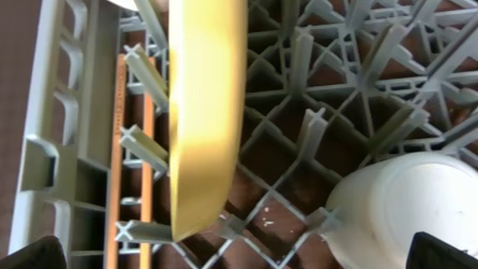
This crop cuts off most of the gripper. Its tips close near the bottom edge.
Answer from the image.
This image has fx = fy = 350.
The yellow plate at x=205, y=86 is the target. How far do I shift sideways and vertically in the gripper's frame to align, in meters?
0.007 left, then 0.040 up
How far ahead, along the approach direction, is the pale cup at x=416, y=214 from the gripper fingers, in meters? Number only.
0.053
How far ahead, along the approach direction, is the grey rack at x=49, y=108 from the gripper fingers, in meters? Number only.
0.124
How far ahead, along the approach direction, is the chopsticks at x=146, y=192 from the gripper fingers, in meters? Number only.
0.148
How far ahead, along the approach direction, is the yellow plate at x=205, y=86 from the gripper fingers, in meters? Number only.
0.035
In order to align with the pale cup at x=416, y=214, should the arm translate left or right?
right
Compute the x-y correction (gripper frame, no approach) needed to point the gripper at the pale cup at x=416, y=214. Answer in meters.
0.082 right, then 0.022 down
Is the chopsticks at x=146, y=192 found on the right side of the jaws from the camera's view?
No.
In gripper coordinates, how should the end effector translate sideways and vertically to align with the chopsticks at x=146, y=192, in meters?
0.062 left, then 0.074 down
